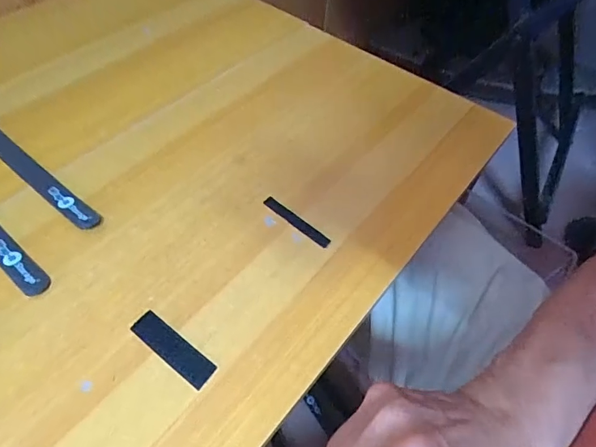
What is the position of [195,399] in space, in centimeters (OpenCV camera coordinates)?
(-6.8, 11.7, 27.9)

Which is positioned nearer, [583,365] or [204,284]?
[583,365]

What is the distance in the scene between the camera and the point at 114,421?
10.59 inches

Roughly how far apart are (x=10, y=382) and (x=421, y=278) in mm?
350

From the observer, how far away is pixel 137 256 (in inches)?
13.36

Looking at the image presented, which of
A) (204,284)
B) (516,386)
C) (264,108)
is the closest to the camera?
(516,386)

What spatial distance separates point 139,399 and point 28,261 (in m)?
0.147

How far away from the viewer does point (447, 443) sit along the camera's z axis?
0.651 ft

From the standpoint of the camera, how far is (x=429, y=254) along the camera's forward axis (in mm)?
420

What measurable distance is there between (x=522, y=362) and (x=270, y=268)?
18.8 centimetres

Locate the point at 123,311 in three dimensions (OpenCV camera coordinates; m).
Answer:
(-0.130, 0.065, 0.312)

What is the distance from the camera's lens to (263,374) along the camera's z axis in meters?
0.291

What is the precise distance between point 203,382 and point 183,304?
60mm

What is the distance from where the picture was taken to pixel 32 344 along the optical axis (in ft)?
0.962

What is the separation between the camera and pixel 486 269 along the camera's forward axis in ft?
1.310

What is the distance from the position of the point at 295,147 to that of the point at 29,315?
27.3 centimetres

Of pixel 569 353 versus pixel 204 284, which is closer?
pixel 569 353

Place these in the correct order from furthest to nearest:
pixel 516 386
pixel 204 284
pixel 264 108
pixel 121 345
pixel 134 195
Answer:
pixel 264 108, pixel 134 195, pixel 204 284, pixel 121 345, pixel 516 386

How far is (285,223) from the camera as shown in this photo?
365 millimetres

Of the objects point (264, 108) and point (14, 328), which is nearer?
point (14, 328)

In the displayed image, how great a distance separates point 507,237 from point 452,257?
0.605 meters

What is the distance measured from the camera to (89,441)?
26.2cm

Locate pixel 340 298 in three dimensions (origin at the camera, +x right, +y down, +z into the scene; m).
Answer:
(0.033, 0.058, 0.327)
